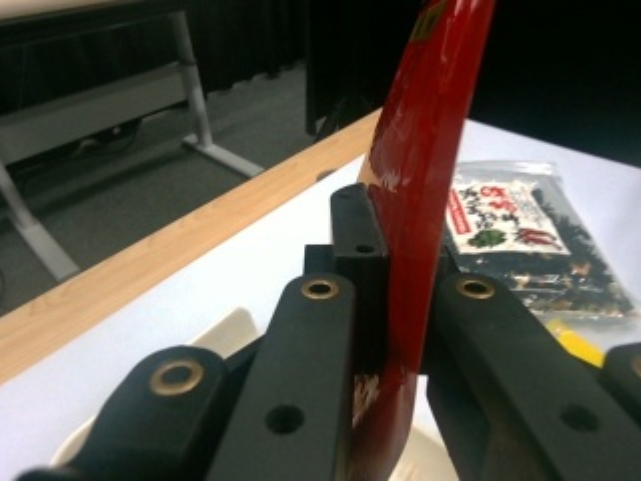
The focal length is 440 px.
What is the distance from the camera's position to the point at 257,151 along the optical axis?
1.96 meters

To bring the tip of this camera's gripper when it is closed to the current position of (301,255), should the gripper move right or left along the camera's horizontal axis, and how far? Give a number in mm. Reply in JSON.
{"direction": "left", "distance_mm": 28}

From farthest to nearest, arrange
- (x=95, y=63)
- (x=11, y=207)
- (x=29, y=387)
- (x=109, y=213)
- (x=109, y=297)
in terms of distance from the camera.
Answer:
1. (x=95, y=63)
2. (x=109, y=213)
3. (x=11, y=207)
4. (x=109, y=297)
5. (x=29, y=387)

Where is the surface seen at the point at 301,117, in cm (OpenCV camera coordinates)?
(-9.5, -63.1, 223.5)

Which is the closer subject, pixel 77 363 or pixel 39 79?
pixel 77 363

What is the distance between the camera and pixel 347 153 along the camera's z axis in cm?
60.5

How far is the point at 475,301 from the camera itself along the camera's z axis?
0.07 m

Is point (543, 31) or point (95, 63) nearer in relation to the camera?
point (543, 31)

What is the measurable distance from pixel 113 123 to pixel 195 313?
60.46 inches

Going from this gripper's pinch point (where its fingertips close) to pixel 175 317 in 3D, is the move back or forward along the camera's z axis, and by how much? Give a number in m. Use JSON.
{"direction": "forward", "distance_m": 0.258}

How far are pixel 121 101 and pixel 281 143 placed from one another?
2.223 ft

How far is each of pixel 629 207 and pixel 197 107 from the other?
1712 mm

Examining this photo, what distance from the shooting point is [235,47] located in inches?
94.77

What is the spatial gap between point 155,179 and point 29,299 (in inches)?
27.06

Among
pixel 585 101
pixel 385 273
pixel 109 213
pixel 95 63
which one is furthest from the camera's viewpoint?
pixel 95 63

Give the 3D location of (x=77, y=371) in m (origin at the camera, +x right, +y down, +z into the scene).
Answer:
(-0.179, 0.097, 0.327)

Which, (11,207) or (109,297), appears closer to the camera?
(109,297)

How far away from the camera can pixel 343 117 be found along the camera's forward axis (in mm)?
1628

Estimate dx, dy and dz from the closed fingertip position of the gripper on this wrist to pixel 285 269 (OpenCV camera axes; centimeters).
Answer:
(-4.2, 3.2, 30.0)

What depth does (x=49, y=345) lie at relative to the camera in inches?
14.57

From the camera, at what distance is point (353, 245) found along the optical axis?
0.09 meters

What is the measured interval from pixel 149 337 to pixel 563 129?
846mm

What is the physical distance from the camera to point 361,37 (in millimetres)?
1402

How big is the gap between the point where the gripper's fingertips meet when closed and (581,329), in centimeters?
31.9

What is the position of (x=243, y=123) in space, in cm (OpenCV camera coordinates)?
(-38.3, -58.6, 219.7)

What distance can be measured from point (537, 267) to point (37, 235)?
5.297 ft

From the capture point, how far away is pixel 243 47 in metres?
2.45
